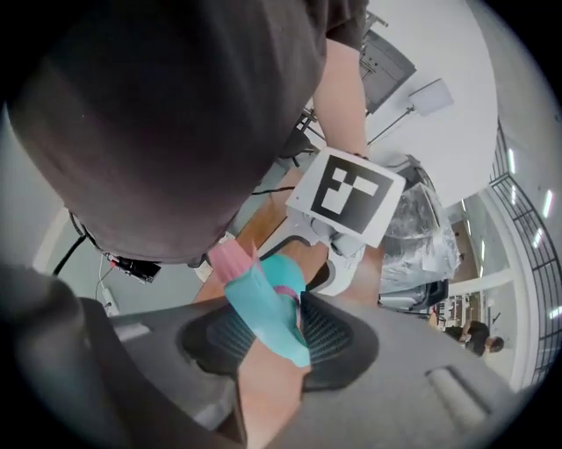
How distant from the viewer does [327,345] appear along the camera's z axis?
6.4 cm

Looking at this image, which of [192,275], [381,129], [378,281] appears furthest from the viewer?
[381,129]

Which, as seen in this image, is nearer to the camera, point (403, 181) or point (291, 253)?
point (403, 181)

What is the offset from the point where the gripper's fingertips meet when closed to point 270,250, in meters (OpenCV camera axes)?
(-0.010, -0.018, 0.078)

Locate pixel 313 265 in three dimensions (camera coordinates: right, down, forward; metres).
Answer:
(0.091, 0.120, 0.382)

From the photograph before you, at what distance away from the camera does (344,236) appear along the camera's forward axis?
11.9cm

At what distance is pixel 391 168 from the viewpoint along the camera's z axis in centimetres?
120.1

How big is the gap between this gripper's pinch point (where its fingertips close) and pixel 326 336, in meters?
0.06

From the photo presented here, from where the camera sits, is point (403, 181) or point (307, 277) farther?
point (307, 277)

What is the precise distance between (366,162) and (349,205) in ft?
0.11

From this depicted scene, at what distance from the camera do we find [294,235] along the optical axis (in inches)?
6.55

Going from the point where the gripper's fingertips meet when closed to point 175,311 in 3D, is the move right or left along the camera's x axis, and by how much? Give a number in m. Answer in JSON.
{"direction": "left", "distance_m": 0.050}

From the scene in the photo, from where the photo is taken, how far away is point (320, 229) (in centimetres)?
14.7

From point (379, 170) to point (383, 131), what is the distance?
1689 mm

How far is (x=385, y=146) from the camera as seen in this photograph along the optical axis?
3.914 feet

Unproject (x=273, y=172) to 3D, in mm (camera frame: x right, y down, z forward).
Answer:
(-96, -573, 1377)

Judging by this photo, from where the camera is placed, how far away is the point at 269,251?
0.606ft

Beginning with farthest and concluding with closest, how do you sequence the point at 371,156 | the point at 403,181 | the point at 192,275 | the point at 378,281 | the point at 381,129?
the point at 371,156 > the point at 381,129 > the point at 192,275 > the point at 378,281 > the point at 403,181

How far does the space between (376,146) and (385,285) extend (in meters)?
1.52

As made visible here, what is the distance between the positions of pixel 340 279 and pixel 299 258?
22.1 centimetres

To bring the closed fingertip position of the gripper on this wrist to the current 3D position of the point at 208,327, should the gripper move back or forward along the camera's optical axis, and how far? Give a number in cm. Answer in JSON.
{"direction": "back", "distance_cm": 5.6}

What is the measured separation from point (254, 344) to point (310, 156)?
202.3 centimetres

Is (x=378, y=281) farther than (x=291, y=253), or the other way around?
(x=378, y=281)

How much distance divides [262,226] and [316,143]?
1.83 m

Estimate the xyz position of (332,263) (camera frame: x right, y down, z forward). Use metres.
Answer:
(0.060, 0.046, 0.151)

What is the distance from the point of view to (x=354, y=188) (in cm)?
9.1

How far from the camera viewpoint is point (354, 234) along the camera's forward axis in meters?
0.11
